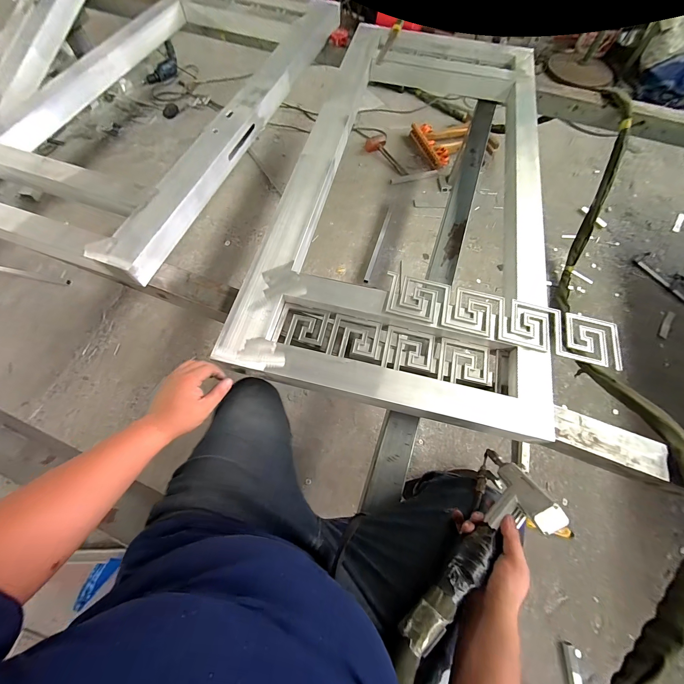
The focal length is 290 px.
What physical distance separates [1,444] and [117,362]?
0.566 meters

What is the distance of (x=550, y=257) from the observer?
1426 millimetres

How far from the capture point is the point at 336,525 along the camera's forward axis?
0.508 meters

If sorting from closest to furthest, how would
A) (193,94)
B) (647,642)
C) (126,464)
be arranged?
(126,464) < (647,642) < (193,94)

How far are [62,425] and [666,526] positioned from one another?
2.052 metres

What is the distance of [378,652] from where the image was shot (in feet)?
0.990

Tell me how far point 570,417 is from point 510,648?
490mm

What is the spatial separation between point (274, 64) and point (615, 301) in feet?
5.762

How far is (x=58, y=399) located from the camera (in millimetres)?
1045

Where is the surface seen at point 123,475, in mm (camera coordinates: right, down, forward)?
(-274, 168, 367)

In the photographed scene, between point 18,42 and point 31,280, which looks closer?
point 31,280

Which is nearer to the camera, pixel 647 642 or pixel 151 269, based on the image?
pixel 647 642

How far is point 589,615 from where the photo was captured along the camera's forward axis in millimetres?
881

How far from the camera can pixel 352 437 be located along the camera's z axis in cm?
103.9

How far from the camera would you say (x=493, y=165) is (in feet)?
5.377

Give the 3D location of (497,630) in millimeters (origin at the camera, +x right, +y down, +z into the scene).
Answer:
(189, 352, 357)

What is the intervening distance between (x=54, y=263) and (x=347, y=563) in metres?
1.680

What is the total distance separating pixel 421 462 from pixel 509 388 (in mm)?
493

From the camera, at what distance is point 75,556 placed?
0.807 m

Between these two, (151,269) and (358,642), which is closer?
(358,642)

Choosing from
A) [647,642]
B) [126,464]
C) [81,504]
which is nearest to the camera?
[81,504]

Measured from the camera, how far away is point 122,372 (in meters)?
1.117

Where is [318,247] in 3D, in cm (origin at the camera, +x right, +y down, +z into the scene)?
(-10.9, -44.2, 137.3)
